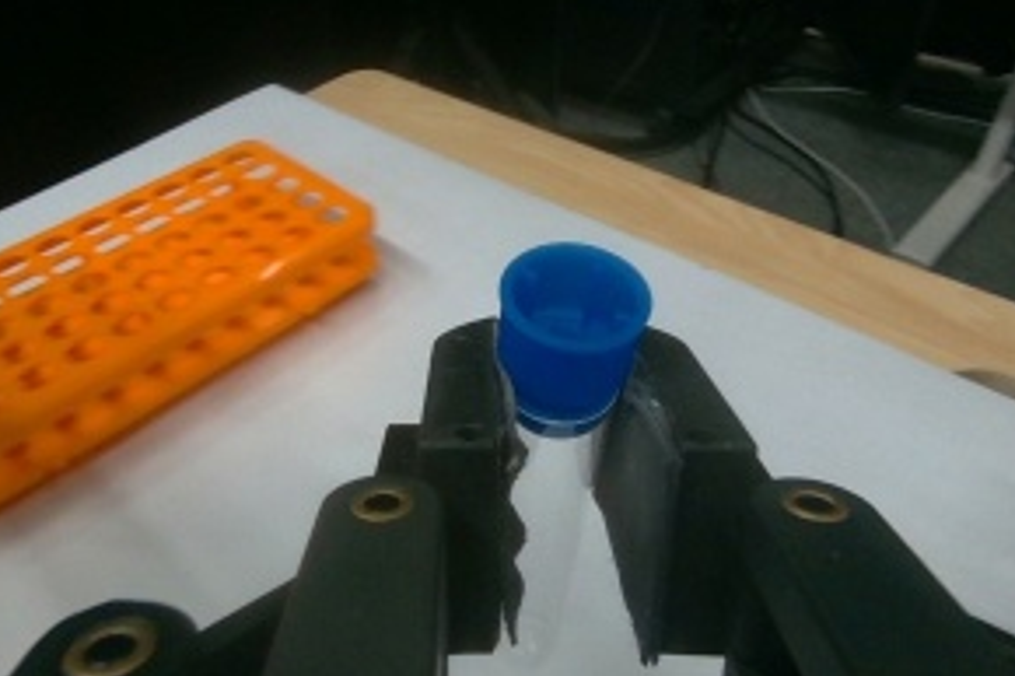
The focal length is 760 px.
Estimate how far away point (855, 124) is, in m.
1.73
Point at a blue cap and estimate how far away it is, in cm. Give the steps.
Position in the image: (575, 292)
Endpoints: (566, 436), (578, 247)
Apparent span = sqrt((578 - 566)^2 + (436 - 247)^2) = 189 px
Actual span ≈ 1.9 cm
Depth = focal length * actual span / apparent span = 760 * 1.9 / 189 = 7.6 cm
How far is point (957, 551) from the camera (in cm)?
28.8
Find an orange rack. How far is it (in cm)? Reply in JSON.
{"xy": [61, 338], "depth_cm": 33.7}
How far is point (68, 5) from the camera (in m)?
0.97
